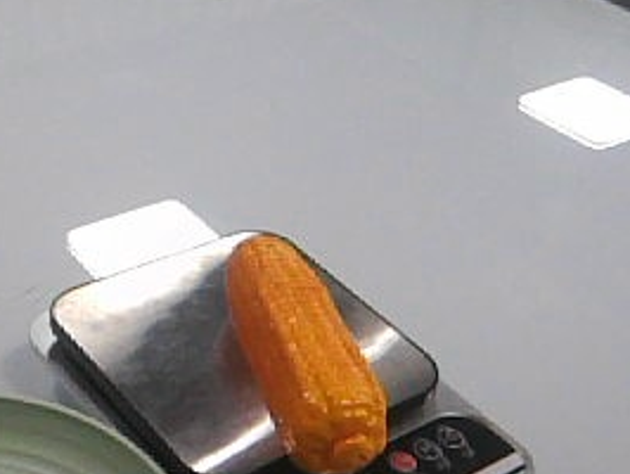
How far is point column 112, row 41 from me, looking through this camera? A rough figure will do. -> 33 in
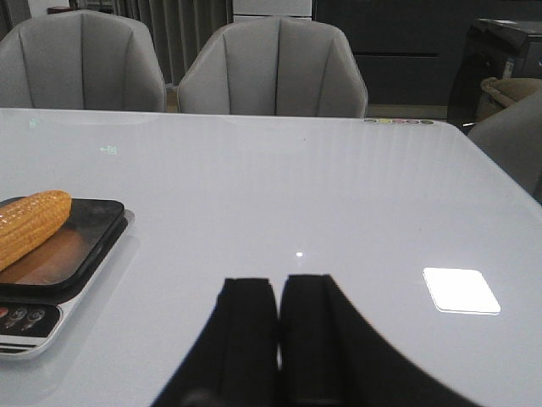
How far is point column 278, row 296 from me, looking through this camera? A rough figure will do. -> 15 in
